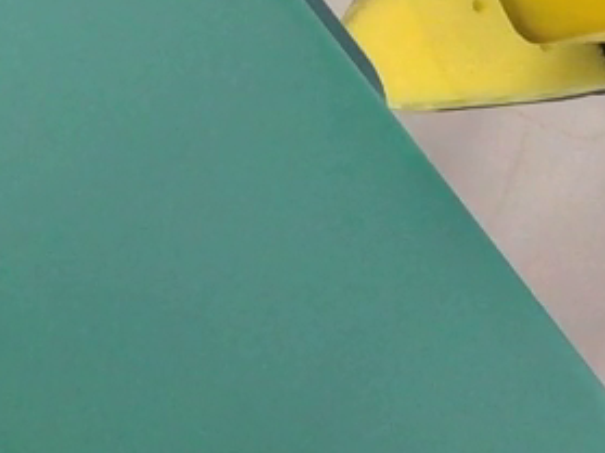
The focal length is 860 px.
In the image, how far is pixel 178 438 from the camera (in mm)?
104

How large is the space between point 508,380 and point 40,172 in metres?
0.08

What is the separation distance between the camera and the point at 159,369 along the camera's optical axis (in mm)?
104

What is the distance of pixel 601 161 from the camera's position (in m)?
0.39

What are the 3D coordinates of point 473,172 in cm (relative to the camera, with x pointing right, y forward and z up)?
(6.7, 34.8, 2.1)

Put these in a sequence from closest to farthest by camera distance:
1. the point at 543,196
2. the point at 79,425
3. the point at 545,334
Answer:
the point at 79,425
the point at 545,334
the point at 543,196

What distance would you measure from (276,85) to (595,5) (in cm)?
4.3

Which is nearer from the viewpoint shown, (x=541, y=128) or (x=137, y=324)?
(x=137, y=324)

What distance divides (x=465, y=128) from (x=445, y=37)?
0.584ft

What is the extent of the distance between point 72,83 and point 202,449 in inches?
1.94

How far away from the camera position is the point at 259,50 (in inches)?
4.86

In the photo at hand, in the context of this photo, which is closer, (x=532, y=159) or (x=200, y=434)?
(x=200, y=434)

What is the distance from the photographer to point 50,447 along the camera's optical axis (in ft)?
0.31

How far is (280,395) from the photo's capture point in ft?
0.37

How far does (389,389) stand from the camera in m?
0.12

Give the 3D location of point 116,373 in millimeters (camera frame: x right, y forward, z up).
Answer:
(-23, 101, -18)

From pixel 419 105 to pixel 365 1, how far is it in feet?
0.08

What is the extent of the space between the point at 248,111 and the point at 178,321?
0.03m

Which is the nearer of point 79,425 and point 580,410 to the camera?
point 79,425

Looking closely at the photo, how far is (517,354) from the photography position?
0.13 m

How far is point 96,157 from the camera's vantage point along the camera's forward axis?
10.7cm

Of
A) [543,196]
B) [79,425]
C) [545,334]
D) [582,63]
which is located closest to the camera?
[79,425]

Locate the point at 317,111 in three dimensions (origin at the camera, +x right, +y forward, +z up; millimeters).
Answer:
(2, 126, 17)
